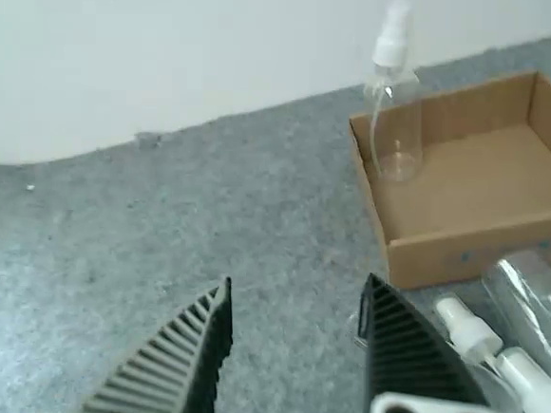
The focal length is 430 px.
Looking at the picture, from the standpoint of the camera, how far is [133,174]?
1.405 feet

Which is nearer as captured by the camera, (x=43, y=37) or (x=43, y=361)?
(x=43, y=361)

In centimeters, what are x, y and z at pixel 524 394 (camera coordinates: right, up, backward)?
(12.6, -9.5, -21.5)

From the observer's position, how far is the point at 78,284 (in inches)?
13.84

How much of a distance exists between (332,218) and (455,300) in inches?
4.11

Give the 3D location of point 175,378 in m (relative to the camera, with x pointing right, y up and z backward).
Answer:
(-0.020, -0.034, -0.085)

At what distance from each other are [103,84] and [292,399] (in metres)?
0.424

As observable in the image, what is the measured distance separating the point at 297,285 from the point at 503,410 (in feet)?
0.446

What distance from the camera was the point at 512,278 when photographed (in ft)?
0.843

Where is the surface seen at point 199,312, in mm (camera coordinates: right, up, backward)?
(-19, -27, -108)

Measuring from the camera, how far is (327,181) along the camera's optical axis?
0.352 meters

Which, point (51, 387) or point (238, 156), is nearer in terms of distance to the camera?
point (51, 387)

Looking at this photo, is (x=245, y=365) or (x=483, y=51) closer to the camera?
(x=245, y=365)

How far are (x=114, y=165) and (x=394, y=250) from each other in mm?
310

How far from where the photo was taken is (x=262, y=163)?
38.6 cm

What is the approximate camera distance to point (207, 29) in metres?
0.463

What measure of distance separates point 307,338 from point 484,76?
1.113ft

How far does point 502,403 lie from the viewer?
218 millimetres

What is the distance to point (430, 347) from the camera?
9.1cm

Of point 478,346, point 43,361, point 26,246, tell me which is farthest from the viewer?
point 26,246

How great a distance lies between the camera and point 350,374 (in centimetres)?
24.7

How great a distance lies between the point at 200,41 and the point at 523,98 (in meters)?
0.322

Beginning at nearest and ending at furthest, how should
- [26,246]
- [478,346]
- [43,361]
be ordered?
[478,346]
[43,361]
[26,246]
